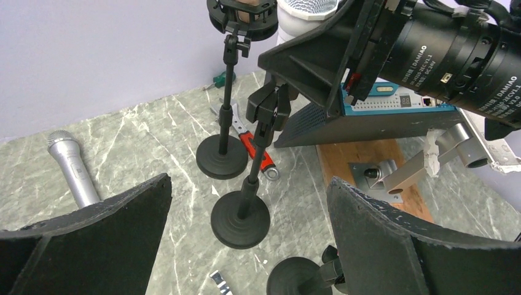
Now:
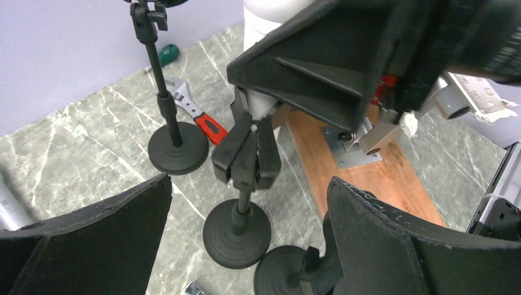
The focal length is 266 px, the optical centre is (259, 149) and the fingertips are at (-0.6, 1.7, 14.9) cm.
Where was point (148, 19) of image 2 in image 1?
[236, 47]
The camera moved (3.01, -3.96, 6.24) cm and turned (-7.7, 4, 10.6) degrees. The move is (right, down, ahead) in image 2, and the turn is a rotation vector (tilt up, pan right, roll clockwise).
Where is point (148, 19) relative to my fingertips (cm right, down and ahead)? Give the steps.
Match in image 1: (236, 47)
Lens distortion: small
Without the rotation = (236, 47) rotated by (7.7, -4, -10.6) degrees = (192, 11)
Parallax in x = 192 - 148 = 44 px
Pixels from centre = 192 - 259 = -67 px
Depth = (focal length * move right - pixels from centre * move ahead) / parallax = (266 * 3.01 - (-67) * 6.24) / 44 = (800.66 - (-418.08)) / 44 = 1218.74 / 44 = 27.7 cm
Right of the camera ≈ -11.7 cm
Down from the camera ≈ -13.7 cm
Offset = (right, down, depth) - fingertips = (-11.7, -13.7, 27.7) - (-0.6, 1.7, 14.9) = (-11.1, -15.4, 12.8) cm
Between the fingers? no
